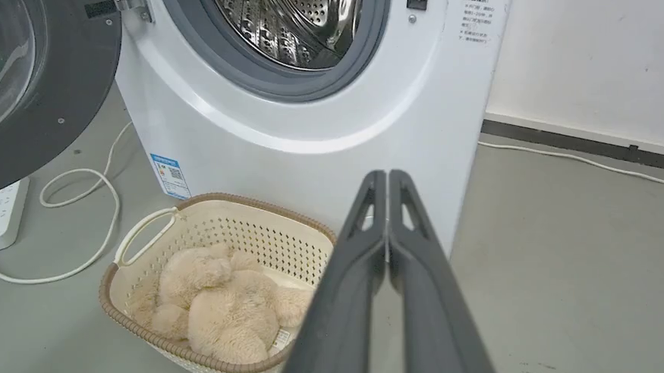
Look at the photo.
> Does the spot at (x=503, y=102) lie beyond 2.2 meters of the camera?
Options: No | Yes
No
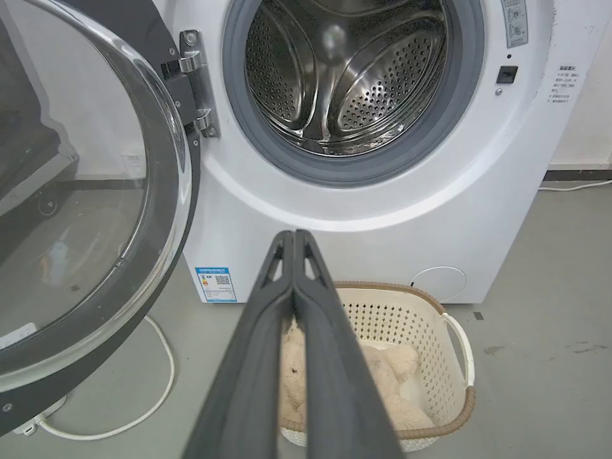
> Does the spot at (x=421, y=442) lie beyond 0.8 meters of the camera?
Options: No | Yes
No
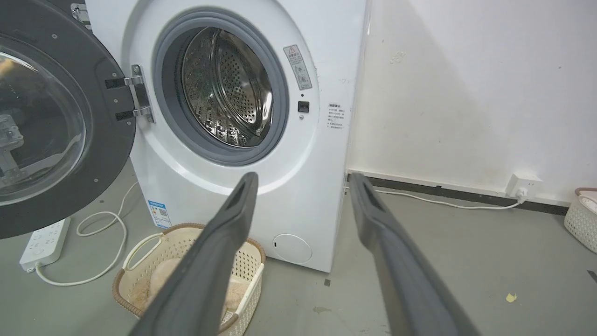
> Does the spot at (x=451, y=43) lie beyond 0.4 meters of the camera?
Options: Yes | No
Yes
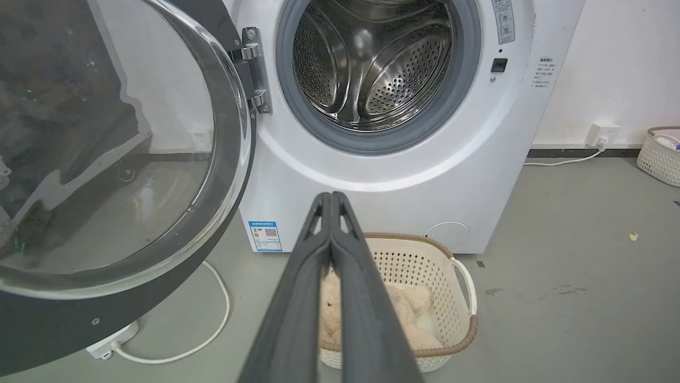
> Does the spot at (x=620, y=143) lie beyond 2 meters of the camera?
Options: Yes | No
No
